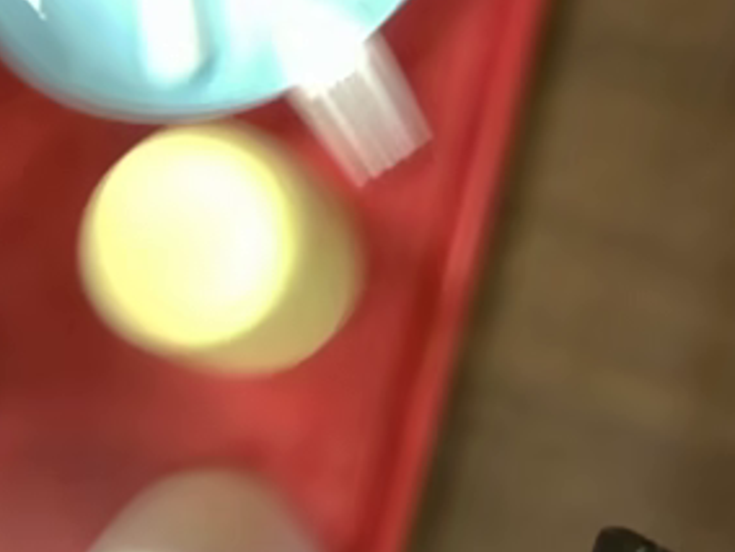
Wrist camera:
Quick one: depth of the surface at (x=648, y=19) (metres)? 0.293
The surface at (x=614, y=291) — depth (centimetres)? 28.8
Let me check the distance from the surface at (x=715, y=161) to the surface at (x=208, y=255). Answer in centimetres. 17.1
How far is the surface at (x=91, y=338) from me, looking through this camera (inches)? 11.5
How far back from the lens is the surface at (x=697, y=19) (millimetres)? 293
